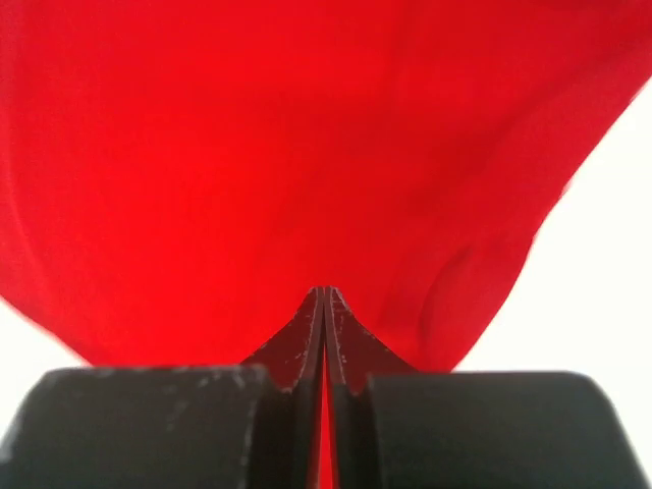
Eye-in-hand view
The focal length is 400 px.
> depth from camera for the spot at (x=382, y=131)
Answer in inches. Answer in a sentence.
From the viewpoint of this photo, the spot at (x=382, y=131) is 10.5 in away.
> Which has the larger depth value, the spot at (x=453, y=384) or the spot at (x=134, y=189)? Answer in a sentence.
Depth comparison of the spot at (x=453, y=384) and the spot at (x=134, y=189): the farther is the spot at (x=134, y=189).
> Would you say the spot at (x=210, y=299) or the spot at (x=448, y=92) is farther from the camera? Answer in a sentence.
For the spot at (x=210, y=299) versus the spot at (x=448, y=92), the deeper object is the spot at (x=210, y=299).
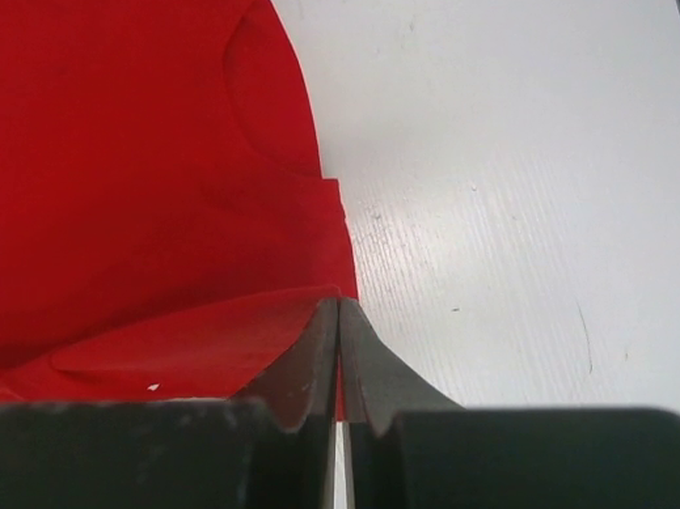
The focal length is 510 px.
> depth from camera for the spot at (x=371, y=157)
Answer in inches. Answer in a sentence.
From the viewpoint of this photo, the spot at (x=371, y=157) is 13.6 in away.
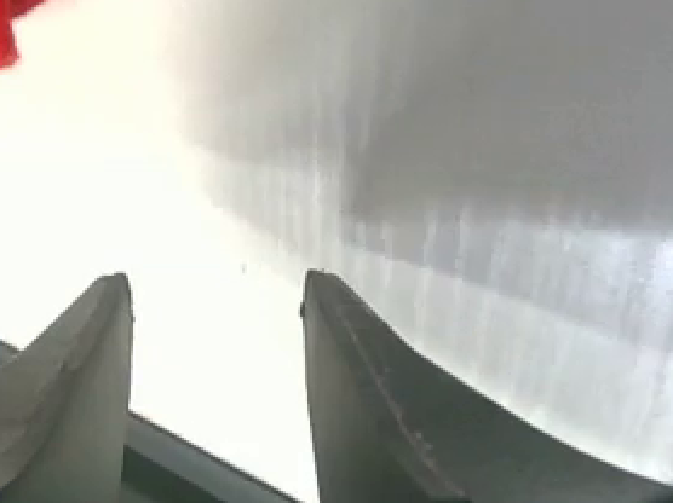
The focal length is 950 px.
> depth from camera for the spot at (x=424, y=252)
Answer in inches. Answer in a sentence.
From the viewpoint of this photo, the spot at (x=424, y=252) is 6.1 in away.
